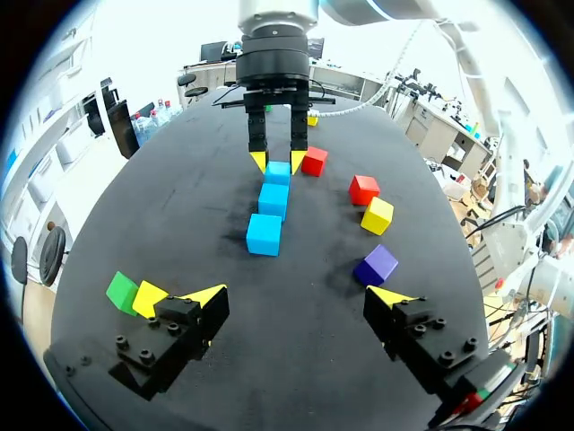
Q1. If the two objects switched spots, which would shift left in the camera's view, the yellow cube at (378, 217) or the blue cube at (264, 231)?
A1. The yellow cube

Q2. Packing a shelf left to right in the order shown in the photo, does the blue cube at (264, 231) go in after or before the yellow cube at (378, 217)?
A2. Before

